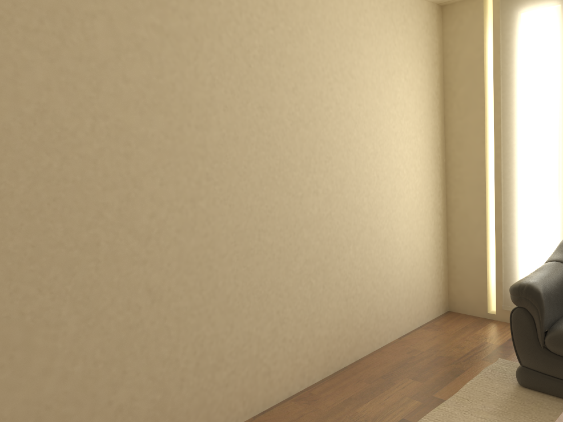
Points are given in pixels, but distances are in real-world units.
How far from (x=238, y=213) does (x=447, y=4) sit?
2.68 m

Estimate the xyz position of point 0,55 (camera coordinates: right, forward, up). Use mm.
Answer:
(-1065, 1919, 593)

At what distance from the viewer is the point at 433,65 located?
4120 millimetres

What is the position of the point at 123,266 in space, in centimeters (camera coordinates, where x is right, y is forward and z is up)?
(-72, 231, -25)

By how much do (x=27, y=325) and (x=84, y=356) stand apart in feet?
0.96

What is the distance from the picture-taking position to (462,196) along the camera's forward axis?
167 inches

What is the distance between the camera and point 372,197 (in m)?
3.62

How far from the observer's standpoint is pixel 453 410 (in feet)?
9.31

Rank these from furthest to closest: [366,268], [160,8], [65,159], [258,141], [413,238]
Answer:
[413,238]
[366,268]
[258,141]
[160,8]
[65,159]

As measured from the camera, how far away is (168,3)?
241 centimetres

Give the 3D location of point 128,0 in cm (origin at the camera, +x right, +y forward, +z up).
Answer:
(-69, 227, 95)

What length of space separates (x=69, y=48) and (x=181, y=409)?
1.78 m

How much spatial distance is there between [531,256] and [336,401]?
6.50ft

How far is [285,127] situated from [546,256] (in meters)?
2.30

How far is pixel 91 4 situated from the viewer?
7.06 ft

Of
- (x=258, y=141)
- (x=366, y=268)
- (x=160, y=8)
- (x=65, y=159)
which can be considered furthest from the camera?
(x=366, y=268)

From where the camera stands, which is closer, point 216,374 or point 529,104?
point 216,374

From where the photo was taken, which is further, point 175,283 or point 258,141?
point 258,141

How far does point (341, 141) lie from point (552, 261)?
159 cm

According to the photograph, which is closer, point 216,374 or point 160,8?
point 160,8

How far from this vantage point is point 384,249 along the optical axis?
375 cm

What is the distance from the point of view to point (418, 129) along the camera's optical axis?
4.00m

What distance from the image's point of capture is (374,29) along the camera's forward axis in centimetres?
354
